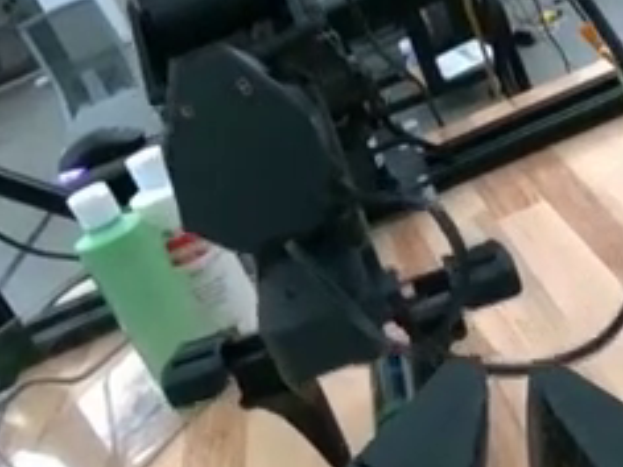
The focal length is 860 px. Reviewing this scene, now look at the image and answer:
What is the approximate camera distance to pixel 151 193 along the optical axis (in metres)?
0.628

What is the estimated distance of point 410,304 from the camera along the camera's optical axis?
409 mm

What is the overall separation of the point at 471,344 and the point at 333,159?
259 millimetres

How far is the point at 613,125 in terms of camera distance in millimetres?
763

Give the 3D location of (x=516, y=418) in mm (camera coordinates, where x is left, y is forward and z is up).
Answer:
(-115, 465, -103)

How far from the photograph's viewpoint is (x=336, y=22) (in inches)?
45.44

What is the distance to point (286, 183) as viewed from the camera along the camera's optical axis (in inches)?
13.00

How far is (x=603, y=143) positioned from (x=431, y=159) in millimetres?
171

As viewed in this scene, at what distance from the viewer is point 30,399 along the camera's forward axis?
770 millimetres

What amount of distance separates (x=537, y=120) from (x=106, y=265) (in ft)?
1.450

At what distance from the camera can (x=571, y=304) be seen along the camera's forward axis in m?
0.537

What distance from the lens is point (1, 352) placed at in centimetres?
83.3

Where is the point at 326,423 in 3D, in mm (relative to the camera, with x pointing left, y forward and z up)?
(-9, 444, -98)

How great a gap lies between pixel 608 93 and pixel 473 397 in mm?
776

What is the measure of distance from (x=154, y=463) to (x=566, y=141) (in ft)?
1.506

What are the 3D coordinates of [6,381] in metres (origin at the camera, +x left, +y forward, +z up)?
(0.273, 0.821, -0.135)

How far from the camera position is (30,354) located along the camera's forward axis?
33.59 inches
